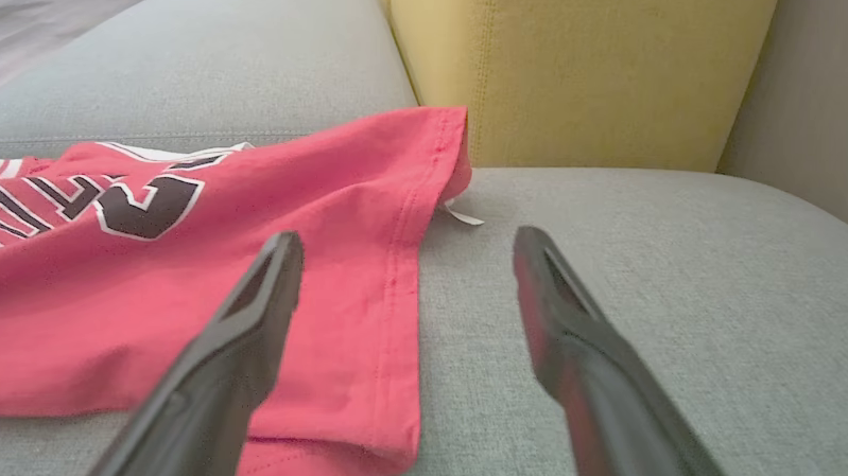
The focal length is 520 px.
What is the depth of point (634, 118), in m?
0.521
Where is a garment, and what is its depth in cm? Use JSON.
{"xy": [5, 293], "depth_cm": 23.0}
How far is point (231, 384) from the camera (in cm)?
7.7
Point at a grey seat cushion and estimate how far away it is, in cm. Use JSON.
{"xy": [252, 59], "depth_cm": 69.0}
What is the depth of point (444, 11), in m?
0.590
